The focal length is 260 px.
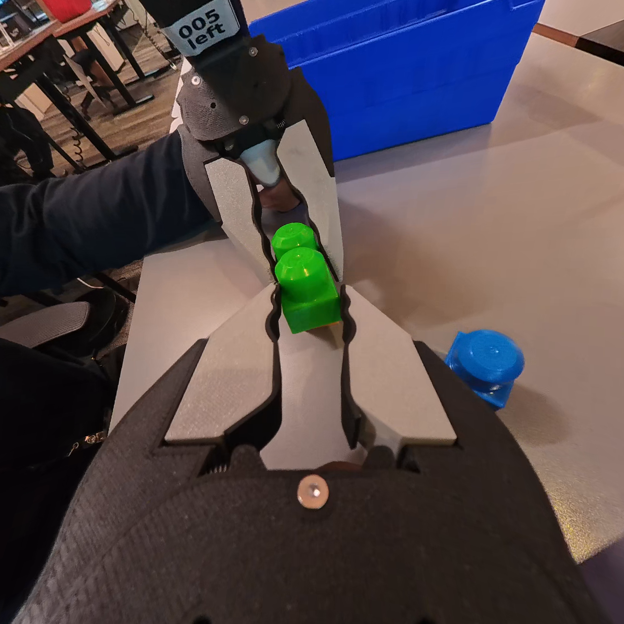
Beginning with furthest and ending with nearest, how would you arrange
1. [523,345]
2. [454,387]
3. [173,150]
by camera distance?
[173,150]
[523,345]
[454,387]

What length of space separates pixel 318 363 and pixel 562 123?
342 millimetres

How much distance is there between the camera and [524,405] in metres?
0.16

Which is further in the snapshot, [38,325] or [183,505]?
[38,325]

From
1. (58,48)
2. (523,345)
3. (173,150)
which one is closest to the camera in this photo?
(523,345)

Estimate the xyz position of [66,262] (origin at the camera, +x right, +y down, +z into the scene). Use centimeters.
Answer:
(-29.9, -6.0, 31.8)

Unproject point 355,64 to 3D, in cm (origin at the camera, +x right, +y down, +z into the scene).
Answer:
(3.9, -22.1, 23.3)

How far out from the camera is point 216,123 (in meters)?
0.17

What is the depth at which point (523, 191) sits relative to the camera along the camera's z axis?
23.4 centimetres

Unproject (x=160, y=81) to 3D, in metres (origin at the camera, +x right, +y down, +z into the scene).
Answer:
(-1.990, -3.031, 3.436)

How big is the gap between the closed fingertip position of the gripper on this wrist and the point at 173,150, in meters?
0.23

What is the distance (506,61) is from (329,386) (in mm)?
332

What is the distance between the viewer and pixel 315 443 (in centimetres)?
17.3

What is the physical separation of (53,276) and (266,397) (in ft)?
1.33

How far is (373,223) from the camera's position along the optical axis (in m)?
0.26

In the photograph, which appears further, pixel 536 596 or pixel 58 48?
pixel 58 48

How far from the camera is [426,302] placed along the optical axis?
0.668ft

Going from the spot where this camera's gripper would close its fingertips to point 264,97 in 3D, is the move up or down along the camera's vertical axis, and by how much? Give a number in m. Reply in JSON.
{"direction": "up", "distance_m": 0.118}

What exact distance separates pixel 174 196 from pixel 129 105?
13.883 feet

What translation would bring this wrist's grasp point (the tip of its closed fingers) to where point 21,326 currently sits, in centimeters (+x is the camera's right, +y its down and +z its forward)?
(-54.9, 4.3, 34.3)

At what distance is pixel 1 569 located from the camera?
0.24 m

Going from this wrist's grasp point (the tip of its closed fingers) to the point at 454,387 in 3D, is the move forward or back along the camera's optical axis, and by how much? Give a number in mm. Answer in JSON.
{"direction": "back", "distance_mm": 77}

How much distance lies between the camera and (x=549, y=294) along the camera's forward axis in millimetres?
184

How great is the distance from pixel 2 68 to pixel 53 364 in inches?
83.53

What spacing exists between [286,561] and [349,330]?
0.242ft

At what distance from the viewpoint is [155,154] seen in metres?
0.27

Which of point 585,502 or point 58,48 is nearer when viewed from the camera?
point 585,502
